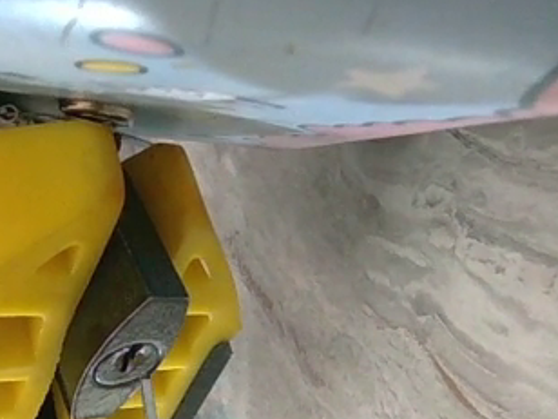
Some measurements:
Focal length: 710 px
How far into the scene is point column 308, row 185, counting from the camera in cm? Leave out the unit.
24.3

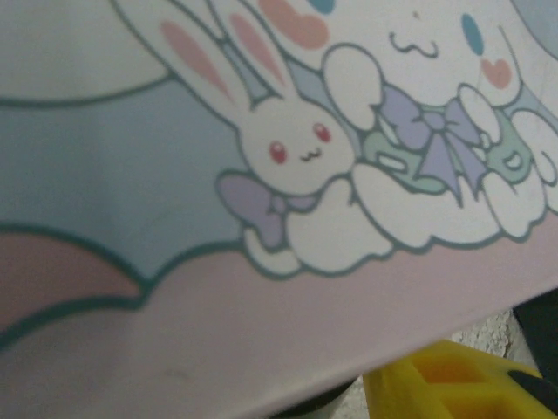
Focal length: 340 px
How far into the scene is point column 310, row 36, counting from the camera in cm? Leave out the unit.
6.5

